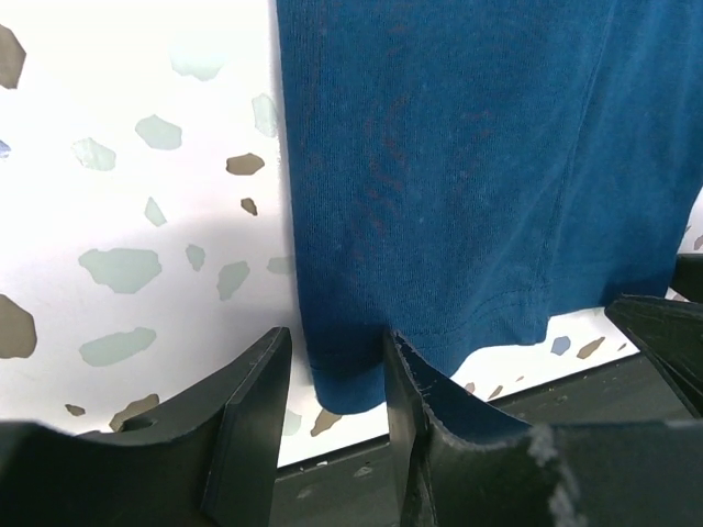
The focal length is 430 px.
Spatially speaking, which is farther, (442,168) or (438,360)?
(438,360)

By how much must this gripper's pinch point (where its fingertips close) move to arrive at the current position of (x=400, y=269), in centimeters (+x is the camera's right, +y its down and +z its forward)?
(2.2, -2.4, -0.1)

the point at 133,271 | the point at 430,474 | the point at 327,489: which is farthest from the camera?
the point at 327,489

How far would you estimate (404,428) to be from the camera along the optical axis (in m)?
0.09

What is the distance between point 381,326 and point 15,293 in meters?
0.11

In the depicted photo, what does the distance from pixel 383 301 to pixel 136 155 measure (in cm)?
8.8

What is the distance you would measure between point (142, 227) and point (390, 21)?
0.09 meters

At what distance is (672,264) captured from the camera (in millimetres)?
206

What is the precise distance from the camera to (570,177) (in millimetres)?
159

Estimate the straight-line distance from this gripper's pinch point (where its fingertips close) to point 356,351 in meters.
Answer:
0.01

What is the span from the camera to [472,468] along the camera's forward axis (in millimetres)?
45

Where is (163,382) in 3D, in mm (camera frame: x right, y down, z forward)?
(-65, 38, 141)

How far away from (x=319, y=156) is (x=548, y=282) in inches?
4.47

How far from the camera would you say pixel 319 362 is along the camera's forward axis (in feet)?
0.51

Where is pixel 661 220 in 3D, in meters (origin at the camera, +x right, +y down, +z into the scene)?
(0.138, -0.021, 0.192)

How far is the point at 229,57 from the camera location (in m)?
0.11

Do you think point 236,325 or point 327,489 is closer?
point 236,325

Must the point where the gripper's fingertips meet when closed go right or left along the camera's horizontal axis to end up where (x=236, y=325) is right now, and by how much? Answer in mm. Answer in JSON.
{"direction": "left", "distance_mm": 32}

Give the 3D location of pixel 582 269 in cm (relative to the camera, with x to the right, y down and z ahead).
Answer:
(9.9, 0.1, 18.9)

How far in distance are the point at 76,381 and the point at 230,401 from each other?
7.6cm

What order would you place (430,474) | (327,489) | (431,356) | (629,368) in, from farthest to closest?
(629,368)
(327,489)
(431,356)
(430,474)

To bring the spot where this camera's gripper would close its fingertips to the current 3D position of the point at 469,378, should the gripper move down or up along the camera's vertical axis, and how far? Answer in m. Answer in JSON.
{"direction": "down", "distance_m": 0.029}

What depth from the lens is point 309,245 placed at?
0.13 meters

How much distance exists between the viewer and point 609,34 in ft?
0.46

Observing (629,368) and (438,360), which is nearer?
(438,360)

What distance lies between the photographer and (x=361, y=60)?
11.4 cm

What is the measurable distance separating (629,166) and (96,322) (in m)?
0.20
